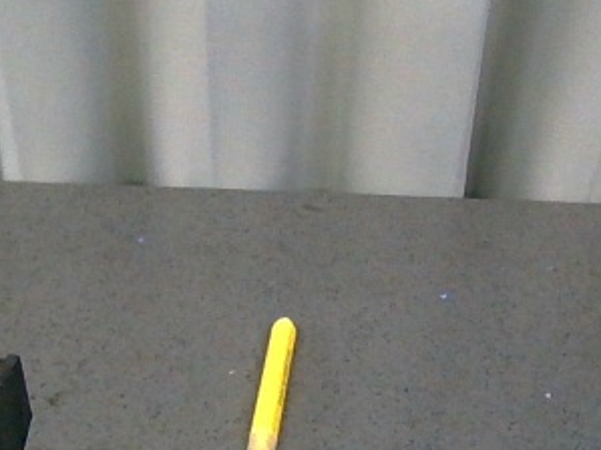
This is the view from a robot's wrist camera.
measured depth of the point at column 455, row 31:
600 mm.
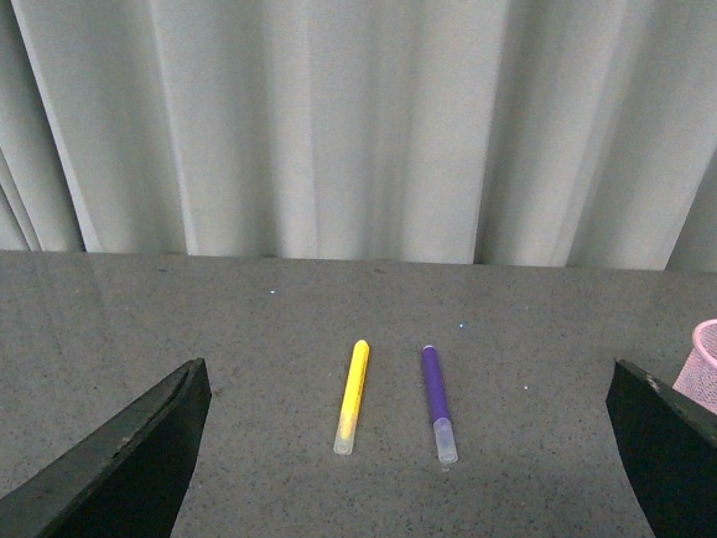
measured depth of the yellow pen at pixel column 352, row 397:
440 mm.
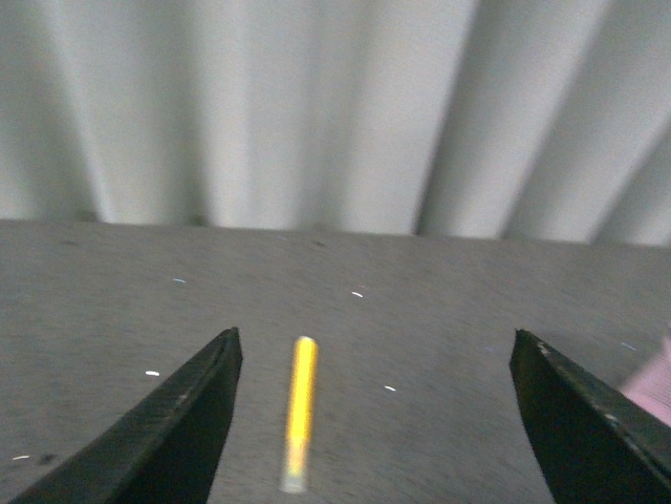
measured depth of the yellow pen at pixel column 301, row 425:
331 mm.
